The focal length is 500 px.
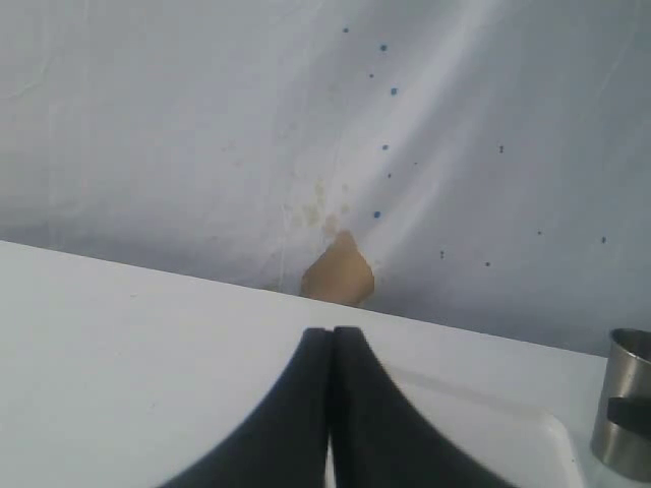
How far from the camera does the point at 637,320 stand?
76.8cm

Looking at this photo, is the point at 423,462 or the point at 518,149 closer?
the point at 423,462

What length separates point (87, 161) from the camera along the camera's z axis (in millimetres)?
781

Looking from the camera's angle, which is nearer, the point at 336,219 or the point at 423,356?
the point at 423,356

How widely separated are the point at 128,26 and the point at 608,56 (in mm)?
644

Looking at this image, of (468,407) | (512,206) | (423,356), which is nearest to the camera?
(468,407)

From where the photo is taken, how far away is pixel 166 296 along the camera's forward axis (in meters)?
0.693

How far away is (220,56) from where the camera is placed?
70.6 centimetres

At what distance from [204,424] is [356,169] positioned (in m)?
0.416

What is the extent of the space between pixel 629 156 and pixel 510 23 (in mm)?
244

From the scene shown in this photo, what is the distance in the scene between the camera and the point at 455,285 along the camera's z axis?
78.2 centimetres

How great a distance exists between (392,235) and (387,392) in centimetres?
69.1

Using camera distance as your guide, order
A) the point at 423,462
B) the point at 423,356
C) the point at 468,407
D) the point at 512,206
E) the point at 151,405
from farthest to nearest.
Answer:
the point at 512,206, the point at 423,356, the point at 468,407, the point at 151,405, the point at 423,462

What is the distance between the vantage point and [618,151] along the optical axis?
2.259 feet

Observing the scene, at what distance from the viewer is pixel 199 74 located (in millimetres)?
718

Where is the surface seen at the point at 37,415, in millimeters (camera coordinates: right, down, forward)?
(-249, 168, 438)

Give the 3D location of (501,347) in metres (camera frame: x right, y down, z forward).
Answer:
(0.249, 0.176, 0.704)

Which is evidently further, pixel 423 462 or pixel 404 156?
pixel 404 156

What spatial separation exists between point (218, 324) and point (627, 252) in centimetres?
58.9

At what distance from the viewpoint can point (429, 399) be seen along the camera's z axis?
1.816 ft

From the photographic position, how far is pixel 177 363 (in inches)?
21.48

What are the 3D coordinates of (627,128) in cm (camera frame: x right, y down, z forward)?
(40.6, -12.4, 67.7)

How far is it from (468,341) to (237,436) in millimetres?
681
